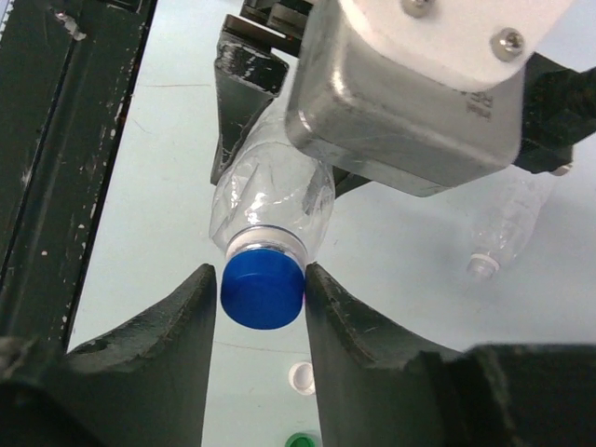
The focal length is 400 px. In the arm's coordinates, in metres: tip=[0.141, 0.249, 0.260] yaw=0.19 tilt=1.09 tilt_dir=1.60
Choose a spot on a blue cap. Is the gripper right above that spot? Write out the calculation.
Blue cap: at (264, 289)
Going straight down, the gripper lands at: (258, 272)
Offset right in the picture ≈ -0.003 m
Offset up in the picture ≈ -0.006 m
Picture right, in the arm's axes = (cos(yaw), sin(yaw)) = (cos(0.19), sin(0.19)) = (0.982, 0.189)
Picture up, in the arm's axes = (-sin(yaw), cos(yaw)) = (-0.189, 0.982)
Move = offset right × picture right + offset up × picture up = -0.003 × (0.982, 0.189) + (-0.006) × (-0.189, 0.982) = (-0.002, -0.006) m
Goal = tip + move = (0.141, 0.249) + (-0.002, -0.006) = (0.139, 0.243) m
Length of the move = √((-0.002)² + (-0.006)²) = 0.006 m
Lined up (within 0.02 m)? 0.006 < 0.02, so yes
